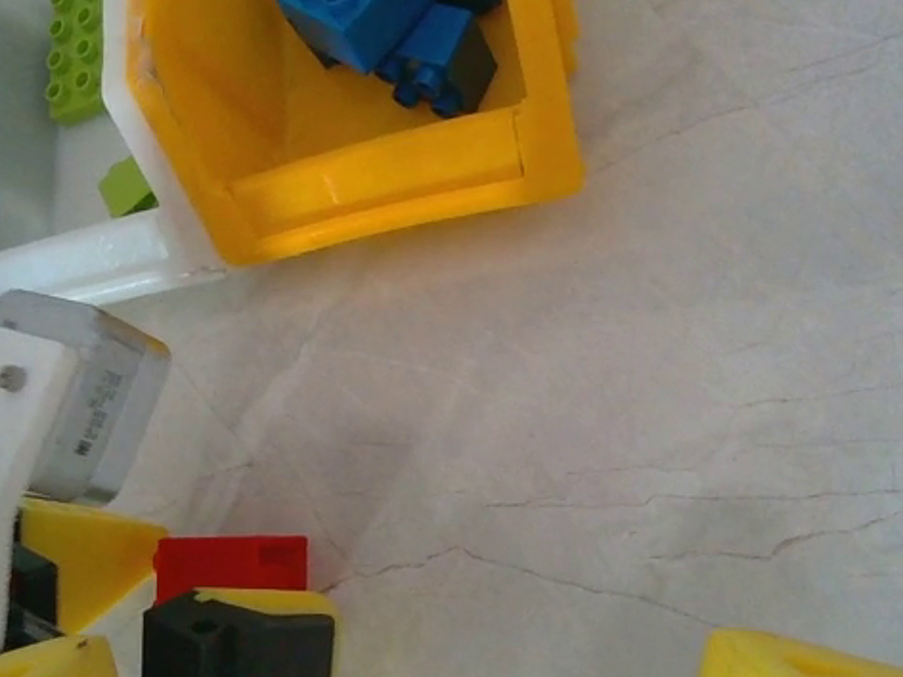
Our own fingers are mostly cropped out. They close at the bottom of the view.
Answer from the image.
how far do my fingers have to go to hit the orange-yellow bin seen at (322,136), each way
Don't use digits.
Left by one inch / up by one inch / forward by nine inches

Measured only along the gripper's pointing direction, how far away from the fingertips is the red lego seen at (245,563)? Don't use digits.
Five inches

For the fingertips to meet the green lego seen at (77,31), what sideways, vertical and forward/back shift is required? Don't use digits.
Left by six inches / up by three inches / forward by twelve inches

In which direction and by how much should the end effector translate sideways to align with the red lego seen at (245,563)? Don't use digits.
Left by two inches

